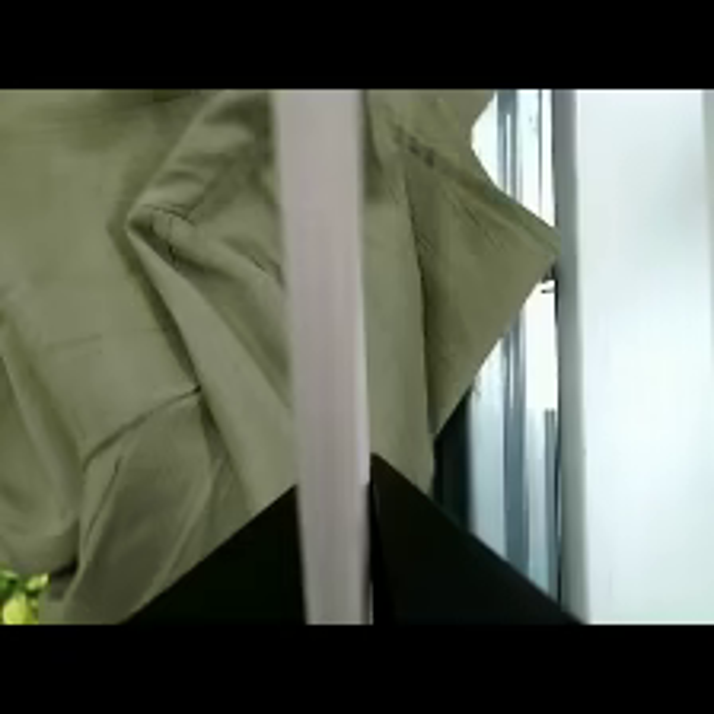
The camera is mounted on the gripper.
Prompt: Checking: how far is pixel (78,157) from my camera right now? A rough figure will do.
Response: Approx. 23 cm.

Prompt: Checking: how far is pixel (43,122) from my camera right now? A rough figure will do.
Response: Approx. 23 cm.

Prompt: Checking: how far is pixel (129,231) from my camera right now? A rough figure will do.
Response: Approx. 24 cm.

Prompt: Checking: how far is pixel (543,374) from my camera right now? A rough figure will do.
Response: Approx. 29 cm.

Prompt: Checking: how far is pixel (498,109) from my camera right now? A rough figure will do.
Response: Approx. 29 cm.

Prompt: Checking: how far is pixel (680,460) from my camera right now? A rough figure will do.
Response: Approx. 29 cm.

